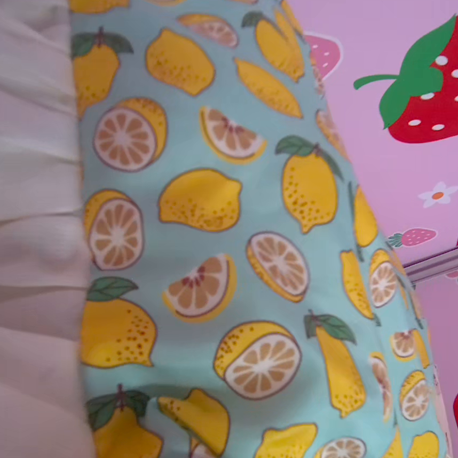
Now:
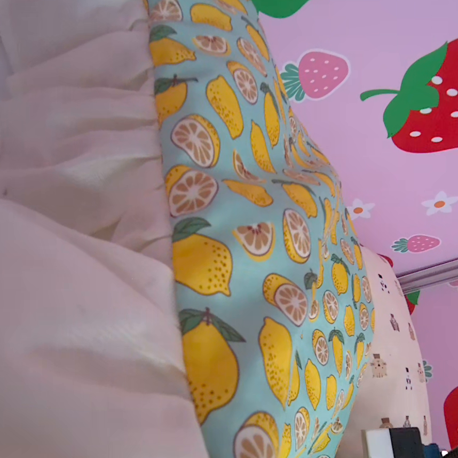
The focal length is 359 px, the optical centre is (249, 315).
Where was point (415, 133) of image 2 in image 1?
[414, 122]
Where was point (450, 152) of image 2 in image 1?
[452, 140]
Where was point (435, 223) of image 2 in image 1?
[432, 215]
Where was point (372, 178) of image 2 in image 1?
[366, 173]
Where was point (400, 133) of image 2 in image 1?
[398, 122]
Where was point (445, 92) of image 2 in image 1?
[450, 73]
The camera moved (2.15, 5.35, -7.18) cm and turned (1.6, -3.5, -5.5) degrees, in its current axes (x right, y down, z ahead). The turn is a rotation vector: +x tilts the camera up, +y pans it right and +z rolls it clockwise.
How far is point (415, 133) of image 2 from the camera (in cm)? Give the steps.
Same point in image 1: (414, 122)
Lens distortion: small, but non-square pixels can throw off triangulation
Depth ~ 55.3 cm
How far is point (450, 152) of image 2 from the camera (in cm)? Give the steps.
Same point in image 1: (452, 140)
Lens distortion: small, but non-square pixels can throw off triangulation
Depth ~ 57.6 cm
